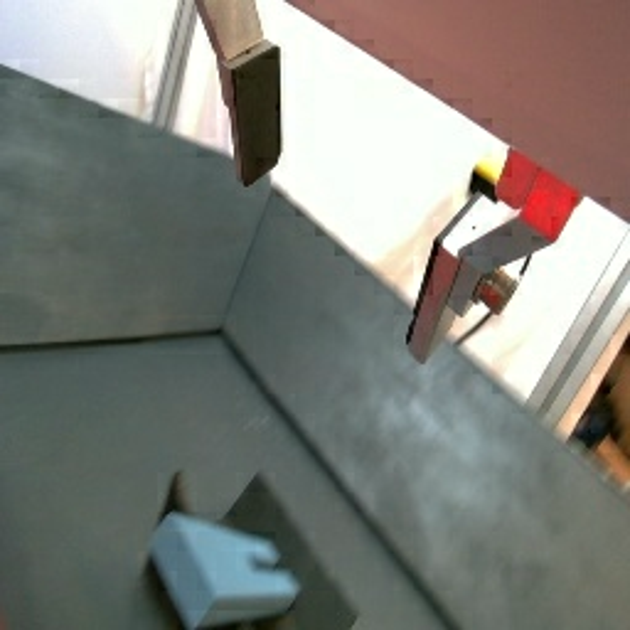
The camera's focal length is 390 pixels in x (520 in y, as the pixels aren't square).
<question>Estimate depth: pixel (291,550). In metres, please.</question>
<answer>0.314 metres</answer>
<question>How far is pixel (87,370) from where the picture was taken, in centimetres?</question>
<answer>38.5 centimetres</answer>
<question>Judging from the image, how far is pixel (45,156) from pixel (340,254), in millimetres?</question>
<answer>373 millimetres</answer>
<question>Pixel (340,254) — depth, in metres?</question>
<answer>0.578 metres</answer>
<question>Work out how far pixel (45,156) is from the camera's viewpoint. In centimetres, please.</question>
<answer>38.7 centimetres</answer>
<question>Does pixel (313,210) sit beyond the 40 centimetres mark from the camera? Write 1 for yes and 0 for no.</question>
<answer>1</answer>
